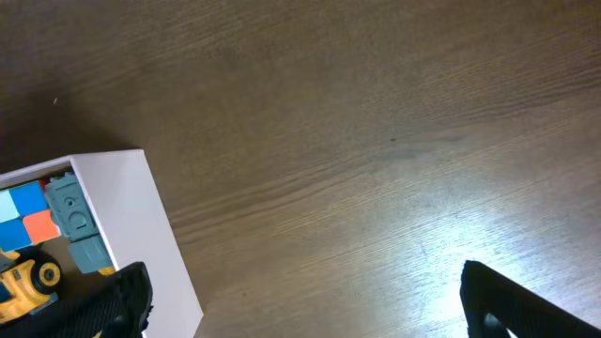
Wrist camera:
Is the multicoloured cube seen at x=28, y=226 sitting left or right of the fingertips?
Left.
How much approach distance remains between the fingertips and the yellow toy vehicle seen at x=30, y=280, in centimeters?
~13.2 centimeters.
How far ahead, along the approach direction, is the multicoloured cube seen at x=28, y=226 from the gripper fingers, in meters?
~0.136 meters.
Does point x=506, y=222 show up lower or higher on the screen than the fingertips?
Higher.
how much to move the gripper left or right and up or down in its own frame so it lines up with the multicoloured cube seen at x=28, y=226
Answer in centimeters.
22.6 centimeters left; 7.9 centimeters down.
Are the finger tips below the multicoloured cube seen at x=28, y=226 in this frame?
Yes.
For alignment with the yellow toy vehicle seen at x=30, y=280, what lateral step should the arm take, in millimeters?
242 millimeters left.
